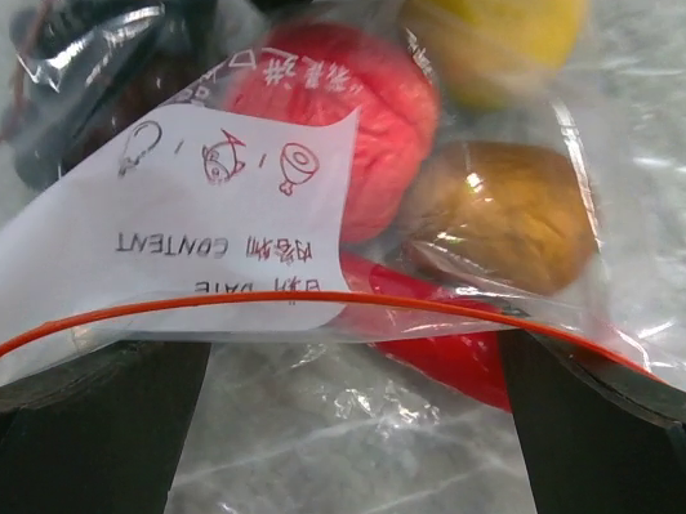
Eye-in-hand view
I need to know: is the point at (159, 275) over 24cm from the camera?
no

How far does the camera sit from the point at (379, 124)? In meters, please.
about 0.140m

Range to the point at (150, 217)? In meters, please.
about 0.115m

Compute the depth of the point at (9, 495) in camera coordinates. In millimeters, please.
about 72mm

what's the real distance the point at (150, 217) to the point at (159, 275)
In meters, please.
about 0.013m

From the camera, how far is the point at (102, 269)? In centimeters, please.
about 11.3cm

